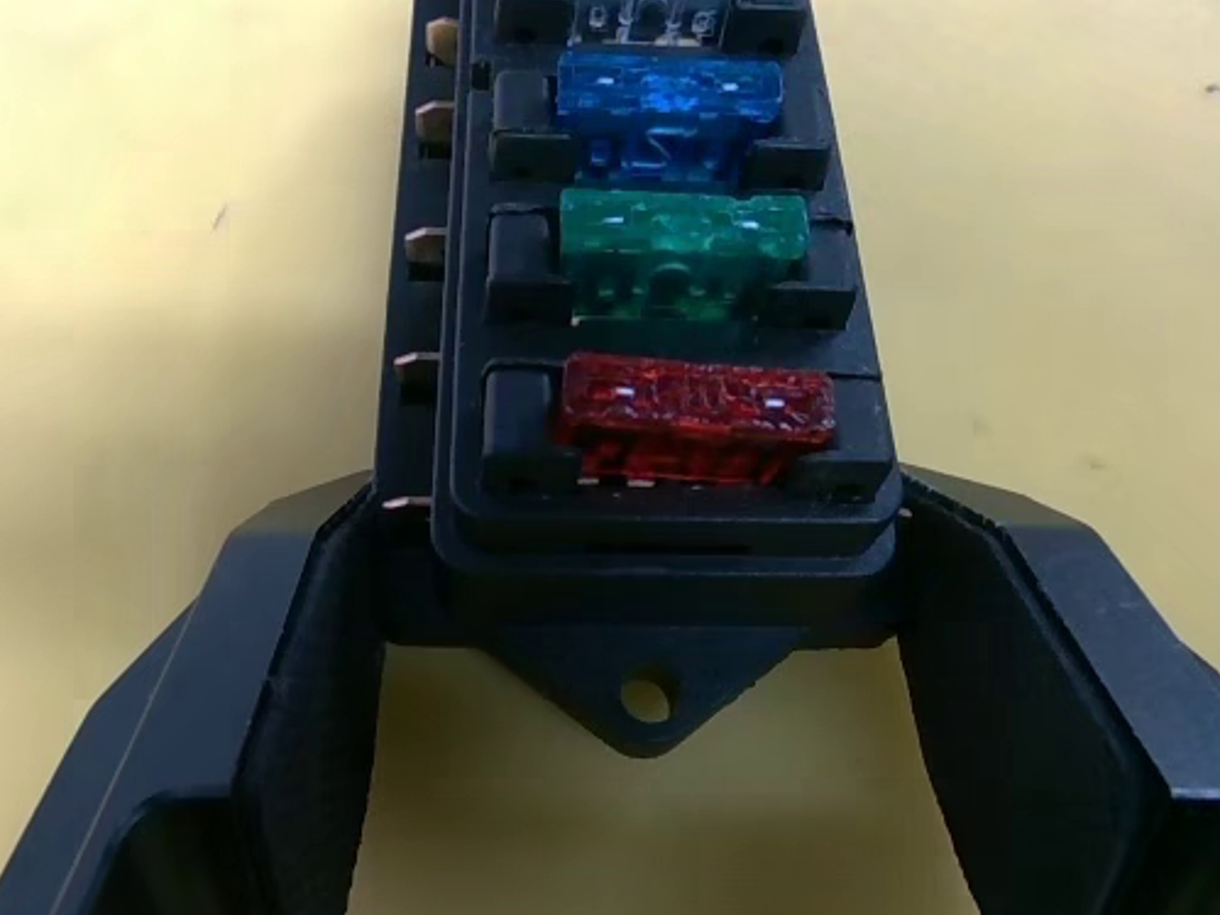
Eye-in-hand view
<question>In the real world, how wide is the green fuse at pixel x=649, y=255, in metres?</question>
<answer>0.011 metres.</answer>
